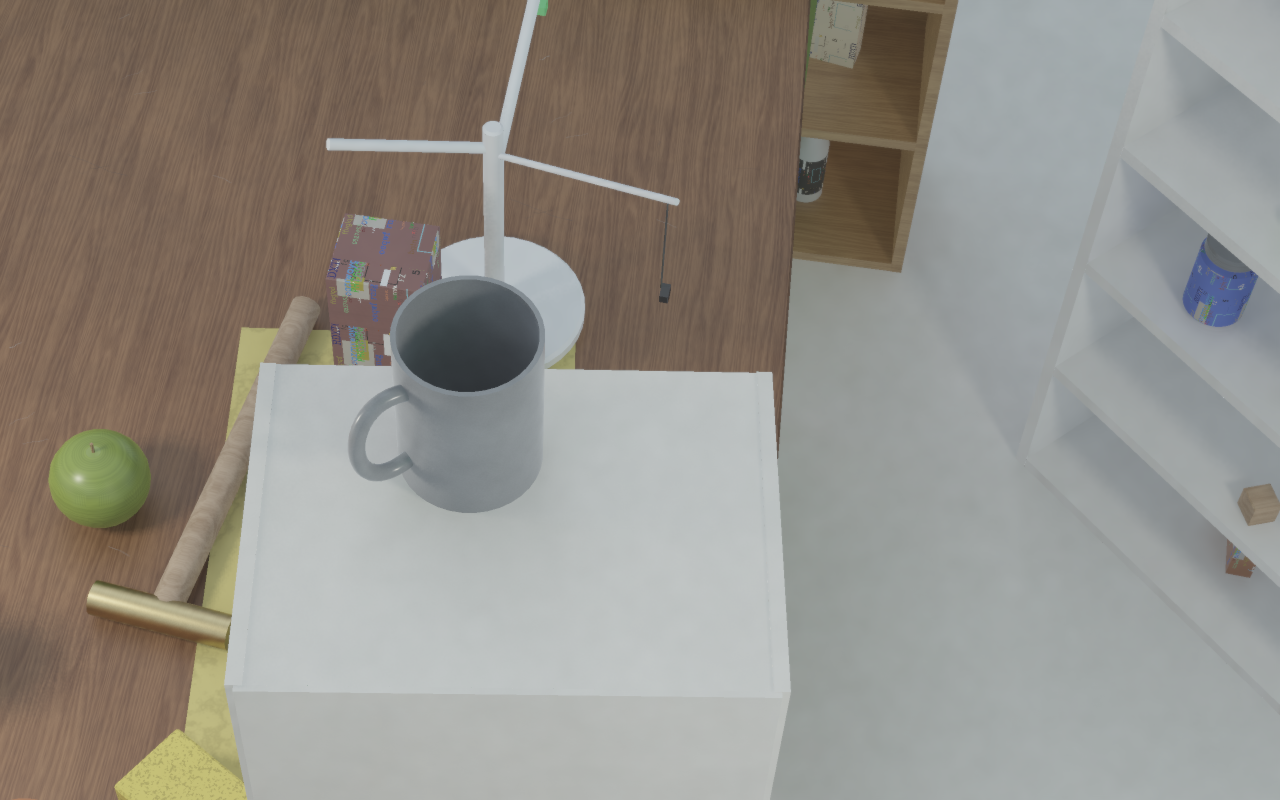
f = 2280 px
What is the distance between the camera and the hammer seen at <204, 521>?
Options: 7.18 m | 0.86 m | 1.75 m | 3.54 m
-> 1.75 m
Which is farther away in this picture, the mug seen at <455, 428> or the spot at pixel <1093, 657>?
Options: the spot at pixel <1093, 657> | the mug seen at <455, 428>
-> the spot at pixel <1093, 657>
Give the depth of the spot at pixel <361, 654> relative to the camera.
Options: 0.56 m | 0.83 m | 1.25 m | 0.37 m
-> 1.25 m
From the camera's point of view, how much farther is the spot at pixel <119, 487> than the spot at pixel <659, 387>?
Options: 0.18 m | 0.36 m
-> 0.36 m
